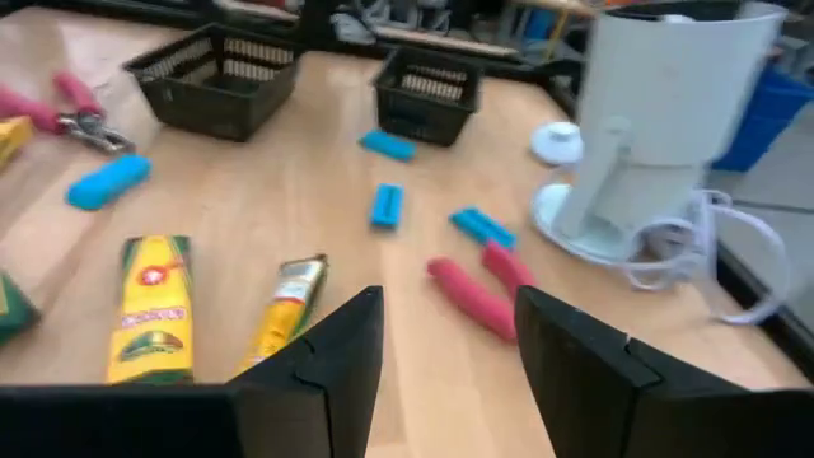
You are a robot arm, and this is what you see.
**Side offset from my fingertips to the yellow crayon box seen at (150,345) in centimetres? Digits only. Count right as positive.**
-14.0

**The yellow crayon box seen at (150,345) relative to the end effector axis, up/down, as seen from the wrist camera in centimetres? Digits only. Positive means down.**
7.0

